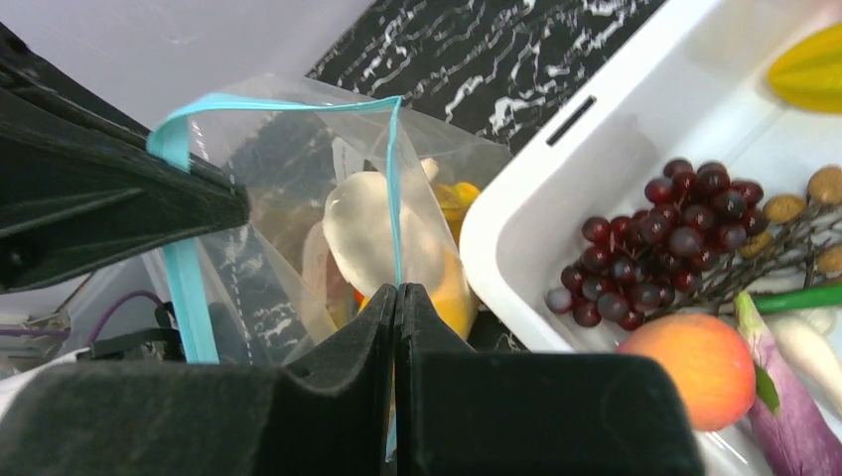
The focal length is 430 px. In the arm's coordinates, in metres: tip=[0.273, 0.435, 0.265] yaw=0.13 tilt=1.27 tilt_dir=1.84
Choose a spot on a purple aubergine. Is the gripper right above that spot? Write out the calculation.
Purple aubergine: pixel (799, 443)
Spot straight below the gripper: (525, 355)
Error right in the image: about 0.156 m
Error up in the image: about -0.062 m
Image right, in the arm's axes = (cos(yaw), sin(yaw)) = (cos(0.13), sin(0.13)) = (0.992, 0.130)
Image up, in the arm's axes = (-sin(yaw), cos(yaw)) = (-0.130, 0.992)
Move = error right * image right + error up * image up = 0.156 * (0.992, 0.130) + (-0.062) * (-0.130, 0.992) = (0.163, -0.041) m
Goal = tip + move = (0.273, 0.435) + (0.163, -0.041) = (0.436, 0.394) m
Length of the move = sqrt(0.163^2 + (-0.041)^2) = 0.168 m
Lined up (within 0.02 m)? 0.168 >= 0.02, so no
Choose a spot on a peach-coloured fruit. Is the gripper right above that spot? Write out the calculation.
Peach-coloured fruit: pixel (691, 342)
Spot straight below the gripper: (525, 355)
Error right in the image: about 0.111 m
Error up in the image: about -0.005 m (measured in the arm's xy plane; from this camera angle, the point appears above the landing spot)
Image right, in the arm's axes = (cos(yaw), sin(yaw)) = (cos(0.13), sin(0.13)) = (0.992, 0.130)
Image up, in the arm's axes = (-sin(yaw), cos(yaw)) = (-0.130, 0.992)
Move = error right * image right + error up * image up = 0.111 * (0.992, 0.130) + (-0.005) * (-0.130, 0.992) = (0.111, 0.009) m
Goal = tip + move = (0.273, 0.435) + (0.111, 0.009) = (0.384, 0.444) m
Length of the move = sqrt(0.111^2 + 0.009^2) = 0.111 m
Lined up (within 0.02 m)? 0.111 >= 0.02, so no
